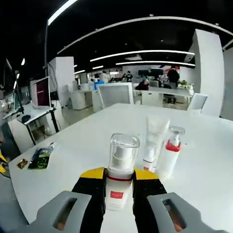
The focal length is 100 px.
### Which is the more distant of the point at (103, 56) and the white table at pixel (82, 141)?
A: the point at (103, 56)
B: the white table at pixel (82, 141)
A

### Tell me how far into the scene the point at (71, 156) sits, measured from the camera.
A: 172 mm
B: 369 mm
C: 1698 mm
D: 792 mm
B

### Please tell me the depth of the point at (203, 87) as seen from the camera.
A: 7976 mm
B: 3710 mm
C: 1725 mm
C

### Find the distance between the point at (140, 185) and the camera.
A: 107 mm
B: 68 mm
B

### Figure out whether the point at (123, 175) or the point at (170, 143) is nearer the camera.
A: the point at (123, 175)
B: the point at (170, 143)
A

